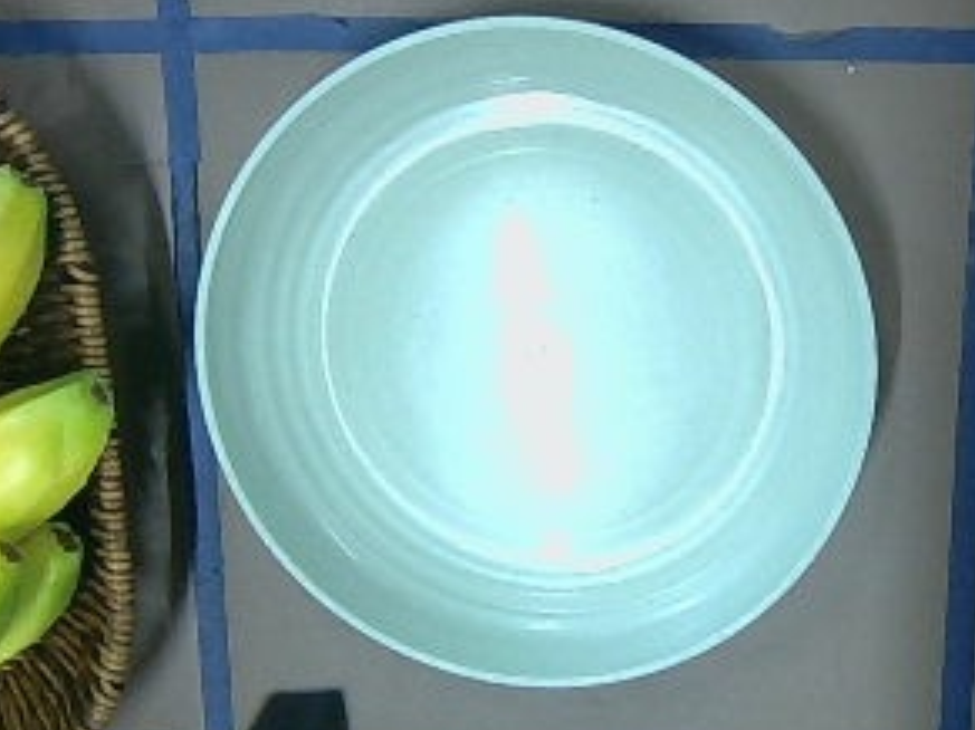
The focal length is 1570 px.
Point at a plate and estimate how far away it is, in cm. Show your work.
Position in the image: (534, 319)
Edges: (199, 351), (872, 351)
Apparent size = 872 - 199 = 673 px
True size ≈ 19.5 cm
Depth = focal length · true size / apparent size = 1570 · 19.5 / 673 = 45.5 cm
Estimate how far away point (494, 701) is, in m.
0.504
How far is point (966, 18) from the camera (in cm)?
43.8
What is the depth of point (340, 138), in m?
0.444
